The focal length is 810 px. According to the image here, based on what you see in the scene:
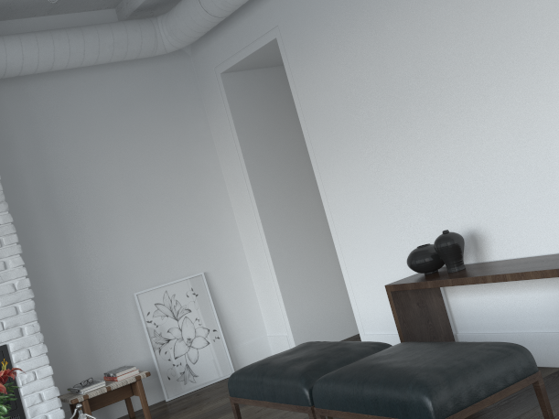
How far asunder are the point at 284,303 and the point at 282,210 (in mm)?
772

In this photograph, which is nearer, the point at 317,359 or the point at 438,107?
the point at 317,359

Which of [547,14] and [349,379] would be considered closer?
[349,379]

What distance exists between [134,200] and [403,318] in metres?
2.73

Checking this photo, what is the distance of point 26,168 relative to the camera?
245 inches

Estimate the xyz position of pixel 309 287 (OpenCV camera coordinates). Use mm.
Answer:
(254, 659, 6886)

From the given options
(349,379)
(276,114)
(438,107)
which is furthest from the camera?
(276,114)

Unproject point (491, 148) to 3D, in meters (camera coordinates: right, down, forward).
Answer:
(1.16, -0.33, 4.46)

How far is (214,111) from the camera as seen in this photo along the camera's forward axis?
273 inches

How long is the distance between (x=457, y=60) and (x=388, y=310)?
187 centimetres

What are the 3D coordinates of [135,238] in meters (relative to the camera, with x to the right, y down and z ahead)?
(-1.17, 0.23, 6.58)

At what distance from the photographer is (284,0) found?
572cm

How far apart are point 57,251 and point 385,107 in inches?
111

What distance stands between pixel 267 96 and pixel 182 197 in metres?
1.13

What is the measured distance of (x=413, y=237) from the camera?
5.17 m

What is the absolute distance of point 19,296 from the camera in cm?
548

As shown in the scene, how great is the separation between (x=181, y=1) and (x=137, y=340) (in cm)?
269

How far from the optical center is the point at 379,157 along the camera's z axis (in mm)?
5266

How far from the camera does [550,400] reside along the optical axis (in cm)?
392

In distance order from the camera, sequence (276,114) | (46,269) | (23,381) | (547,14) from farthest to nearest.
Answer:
(276,114)
(46,269)
(23,381)
(547,14)

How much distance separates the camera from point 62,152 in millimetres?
6375

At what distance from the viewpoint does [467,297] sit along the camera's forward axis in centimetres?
489

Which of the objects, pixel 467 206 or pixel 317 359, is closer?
pixel 317 359
